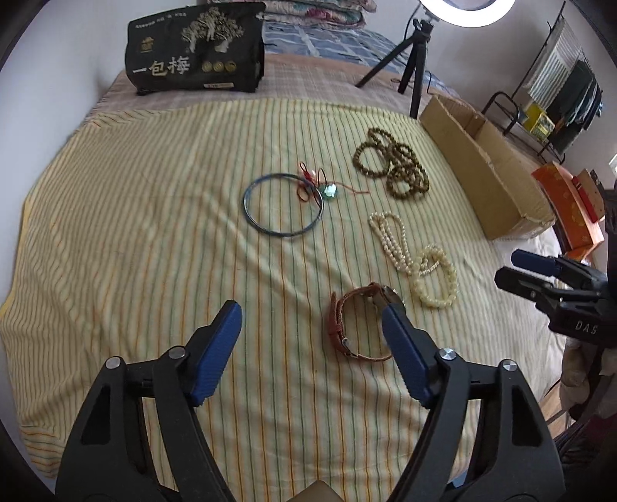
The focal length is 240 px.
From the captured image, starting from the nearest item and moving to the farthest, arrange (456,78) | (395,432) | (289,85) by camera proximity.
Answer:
(395,432) → (289,85) → (456,78)

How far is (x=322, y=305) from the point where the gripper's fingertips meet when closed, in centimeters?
4.9

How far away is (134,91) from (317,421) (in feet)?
1.758

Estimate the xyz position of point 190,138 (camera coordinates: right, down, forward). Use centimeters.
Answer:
(-13.6, -12.1, 22.8)

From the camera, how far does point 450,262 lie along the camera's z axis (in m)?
0.213

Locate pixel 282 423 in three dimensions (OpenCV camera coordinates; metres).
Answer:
(-0.019, 0.123, 0.129)

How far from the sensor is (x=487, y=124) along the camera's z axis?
1.108 ft

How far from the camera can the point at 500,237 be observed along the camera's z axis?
0.229 meters

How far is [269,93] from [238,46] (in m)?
0.094

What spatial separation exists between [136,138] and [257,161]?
0.167 metres

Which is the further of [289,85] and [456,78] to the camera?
[456,78]

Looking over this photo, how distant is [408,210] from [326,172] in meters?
0.097

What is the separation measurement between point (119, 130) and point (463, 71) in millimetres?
2270

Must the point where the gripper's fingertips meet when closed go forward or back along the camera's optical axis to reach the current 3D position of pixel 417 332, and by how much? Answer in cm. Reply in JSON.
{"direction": "back", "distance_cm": 5.0}

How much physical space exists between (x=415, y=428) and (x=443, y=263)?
0.159 meters

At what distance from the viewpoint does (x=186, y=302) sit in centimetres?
15.4

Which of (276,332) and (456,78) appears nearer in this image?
(276,332)

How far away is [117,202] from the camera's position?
0.174 meters

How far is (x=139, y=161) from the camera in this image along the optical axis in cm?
19.9

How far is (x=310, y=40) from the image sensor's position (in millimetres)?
579

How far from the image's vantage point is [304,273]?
0.184 metres

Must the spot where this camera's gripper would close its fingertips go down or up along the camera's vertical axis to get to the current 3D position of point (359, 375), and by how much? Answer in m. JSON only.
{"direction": "down", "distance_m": 0.062}

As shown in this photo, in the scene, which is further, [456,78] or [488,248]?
[456,78]

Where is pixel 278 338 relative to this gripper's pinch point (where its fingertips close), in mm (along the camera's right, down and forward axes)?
(-22, 32, 28)

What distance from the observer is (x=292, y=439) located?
124 mm

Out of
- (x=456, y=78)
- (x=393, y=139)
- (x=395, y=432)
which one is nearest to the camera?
(x=395, y=432)

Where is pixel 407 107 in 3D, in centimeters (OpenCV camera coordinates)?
(19.4, -26.9, 38.6)
